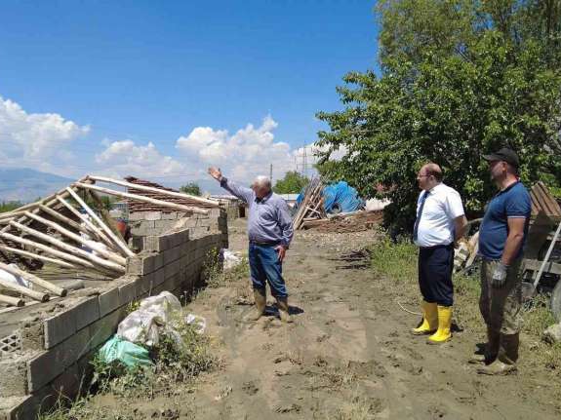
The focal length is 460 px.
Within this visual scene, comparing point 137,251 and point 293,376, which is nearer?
point 293,376

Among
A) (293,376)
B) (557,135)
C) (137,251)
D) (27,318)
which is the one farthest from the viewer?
(557,135)

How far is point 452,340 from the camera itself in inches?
192

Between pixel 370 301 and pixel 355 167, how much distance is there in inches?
175

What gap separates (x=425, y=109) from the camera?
31.5 feet

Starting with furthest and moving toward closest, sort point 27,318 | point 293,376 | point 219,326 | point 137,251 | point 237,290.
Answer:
point 137,251 → point 237,290 → point 219,326 → point 293,376 → point 27,318

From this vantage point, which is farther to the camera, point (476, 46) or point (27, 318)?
point (476, 46)

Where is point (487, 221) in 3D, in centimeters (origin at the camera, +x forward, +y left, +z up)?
(398, -180, -10)

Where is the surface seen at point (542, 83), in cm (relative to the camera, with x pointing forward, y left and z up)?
(973, -559, 270)

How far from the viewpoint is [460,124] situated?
377 inches

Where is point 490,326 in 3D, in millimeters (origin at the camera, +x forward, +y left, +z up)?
(4034, -1847, -1031)

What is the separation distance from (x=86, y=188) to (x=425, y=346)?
22.7 ft

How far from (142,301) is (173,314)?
1.58ft

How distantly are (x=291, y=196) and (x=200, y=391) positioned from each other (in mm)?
35546

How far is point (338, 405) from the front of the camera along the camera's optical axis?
347 cm

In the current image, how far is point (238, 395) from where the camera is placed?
3.74 m

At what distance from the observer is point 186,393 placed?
3746 millimetres

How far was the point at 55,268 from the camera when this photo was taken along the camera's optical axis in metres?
9.50

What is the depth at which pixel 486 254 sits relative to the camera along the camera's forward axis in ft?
13.0

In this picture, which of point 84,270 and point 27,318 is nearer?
point 27,318

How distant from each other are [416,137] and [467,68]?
1685 millimetres

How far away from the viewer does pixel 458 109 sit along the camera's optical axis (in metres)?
9.42

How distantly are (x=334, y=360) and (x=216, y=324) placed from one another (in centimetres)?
180
